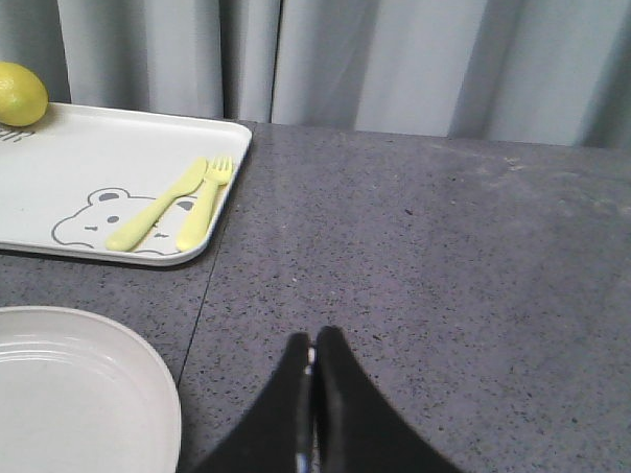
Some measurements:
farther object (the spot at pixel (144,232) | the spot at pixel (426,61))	spot at pixel (426,61)
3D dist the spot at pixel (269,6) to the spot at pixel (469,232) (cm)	33.5
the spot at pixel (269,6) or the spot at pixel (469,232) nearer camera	spot at pixel (469,232)
